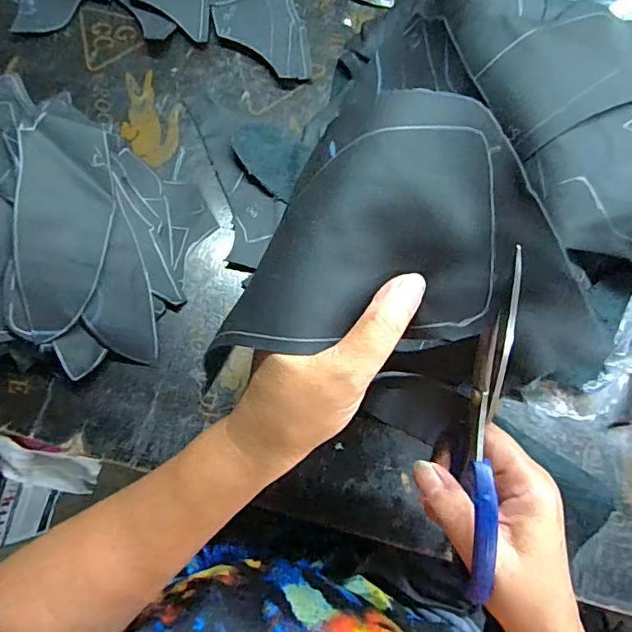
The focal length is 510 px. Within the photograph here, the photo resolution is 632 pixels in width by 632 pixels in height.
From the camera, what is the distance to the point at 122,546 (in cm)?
26.9

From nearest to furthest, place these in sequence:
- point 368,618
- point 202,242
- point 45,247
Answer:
point 368,618
point 45,247
point 202,242

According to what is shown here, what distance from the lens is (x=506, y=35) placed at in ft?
1.284

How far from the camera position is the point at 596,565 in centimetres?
39.5

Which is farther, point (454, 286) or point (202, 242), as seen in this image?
point (202, 242)

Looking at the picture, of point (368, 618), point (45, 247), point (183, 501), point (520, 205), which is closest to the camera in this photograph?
point (520, 205)

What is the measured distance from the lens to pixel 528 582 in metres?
0.266

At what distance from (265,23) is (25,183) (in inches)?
11.47

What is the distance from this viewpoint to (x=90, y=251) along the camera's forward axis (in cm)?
40.1

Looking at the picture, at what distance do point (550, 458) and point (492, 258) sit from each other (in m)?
0.218

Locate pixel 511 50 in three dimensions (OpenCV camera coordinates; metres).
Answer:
(0.150, -0.204, 0.389)

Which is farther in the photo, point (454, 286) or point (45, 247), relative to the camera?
point (45, 247)

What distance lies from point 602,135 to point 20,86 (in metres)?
0.495

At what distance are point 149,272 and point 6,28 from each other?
0.314m

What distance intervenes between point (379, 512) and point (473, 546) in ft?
0.464

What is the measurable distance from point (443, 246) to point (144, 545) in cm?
21.8

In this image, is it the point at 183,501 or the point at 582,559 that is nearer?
the point at 183,501

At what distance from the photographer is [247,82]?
0.505 metres

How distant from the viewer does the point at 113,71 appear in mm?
503

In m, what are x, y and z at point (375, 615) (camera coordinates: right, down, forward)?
(0.041, 0.208, 0.352)

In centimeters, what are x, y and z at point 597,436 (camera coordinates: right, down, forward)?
(23.4, 10.0, 42.0)

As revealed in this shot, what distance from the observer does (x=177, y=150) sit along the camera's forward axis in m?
0.480

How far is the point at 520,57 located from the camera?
0.386m
